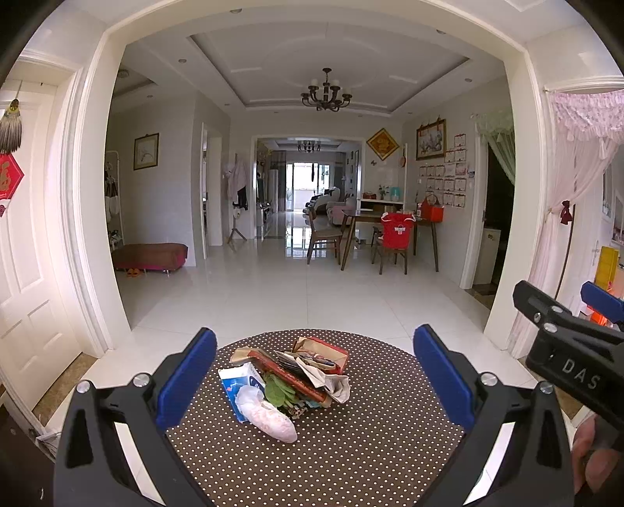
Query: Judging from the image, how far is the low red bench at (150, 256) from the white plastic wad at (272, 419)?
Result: 327.4 cm
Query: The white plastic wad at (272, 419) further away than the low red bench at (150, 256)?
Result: no
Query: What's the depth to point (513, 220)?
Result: 140.0 cm
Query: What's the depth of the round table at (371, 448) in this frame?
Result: 29.5 cm
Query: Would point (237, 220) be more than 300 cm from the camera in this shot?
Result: yes
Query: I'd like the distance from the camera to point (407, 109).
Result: 345.6 cm
